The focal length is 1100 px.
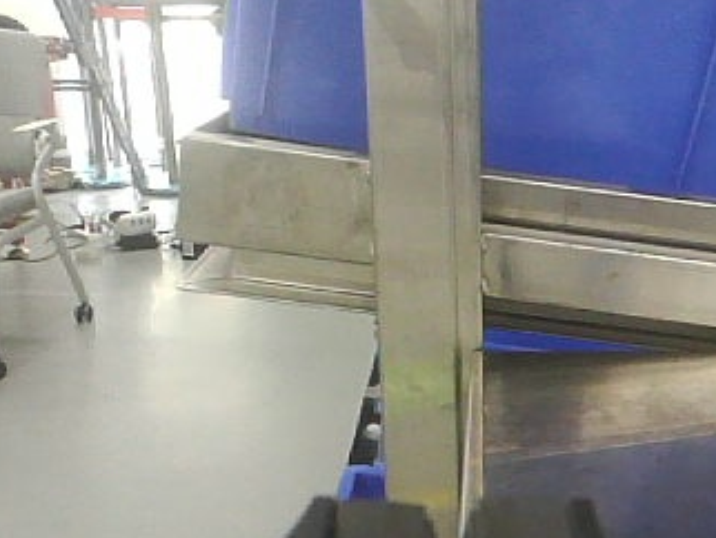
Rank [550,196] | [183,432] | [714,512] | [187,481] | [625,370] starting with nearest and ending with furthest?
1. [714,512]
2. [625,370]
3. [550,196]
4. [187,481]
5. [183,432]

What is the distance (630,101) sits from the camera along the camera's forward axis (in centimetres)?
71.9

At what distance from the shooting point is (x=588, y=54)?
0.712 m

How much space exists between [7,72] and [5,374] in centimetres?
83.0

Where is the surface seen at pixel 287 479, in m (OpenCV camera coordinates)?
(-0.134, 0.402, 2.092)

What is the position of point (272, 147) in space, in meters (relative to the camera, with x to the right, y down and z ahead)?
(-0.052, -0.074, 0.679)

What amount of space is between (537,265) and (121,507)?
1.529 m

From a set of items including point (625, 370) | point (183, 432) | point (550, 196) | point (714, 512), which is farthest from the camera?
point (183, 432)

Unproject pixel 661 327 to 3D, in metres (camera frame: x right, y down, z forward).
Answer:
(0.182, 0.035, 0.651)

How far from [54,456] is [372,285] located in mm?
1702

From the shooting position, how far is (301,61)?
0.703 metres

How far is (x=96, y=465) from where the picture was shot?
7.159 ft

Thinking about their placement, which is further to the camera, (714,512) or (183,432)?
(183,432)

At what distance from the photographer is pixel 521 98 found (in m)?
0.721

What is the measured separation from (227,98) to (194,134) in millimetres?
41

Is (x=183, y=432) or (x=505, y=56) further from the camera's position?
(x=183, y=432)

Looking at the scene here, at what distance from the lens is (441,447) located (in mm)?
664

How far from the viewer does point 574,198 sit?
0.667m

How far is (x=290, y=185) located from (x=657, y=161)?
0.248m

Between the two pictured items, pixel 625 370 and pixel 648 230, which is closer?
pixel 625 370

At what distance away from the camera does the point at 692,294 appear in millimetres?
639

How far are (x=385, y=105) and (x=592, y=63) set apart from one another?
0.175 metres

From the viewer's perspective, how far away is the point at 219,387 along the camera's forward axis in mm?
2559
